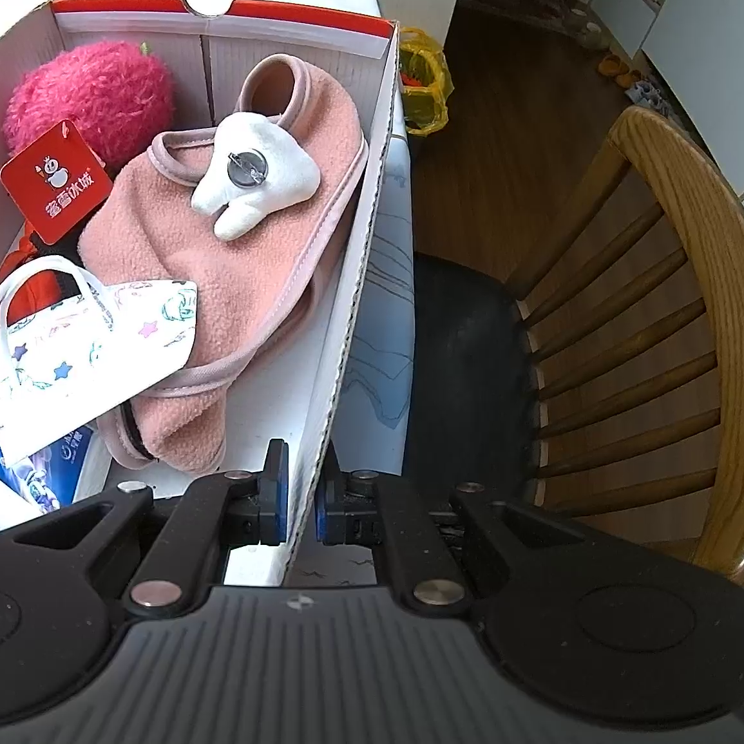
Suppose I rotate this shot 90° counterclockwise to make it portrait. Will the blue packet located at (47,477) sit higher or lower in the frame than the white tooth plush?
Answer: lower
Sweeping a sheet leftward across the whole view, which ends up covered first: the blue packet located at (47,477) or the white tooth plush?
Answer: the white tooth plush
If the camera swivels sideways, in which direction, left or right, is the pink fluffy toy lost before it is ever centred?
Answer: right
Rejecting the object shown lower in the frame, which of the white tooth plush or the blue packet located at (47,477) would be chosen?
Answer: the white tooth plush
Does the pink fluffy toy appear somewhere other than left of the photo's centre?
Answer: no
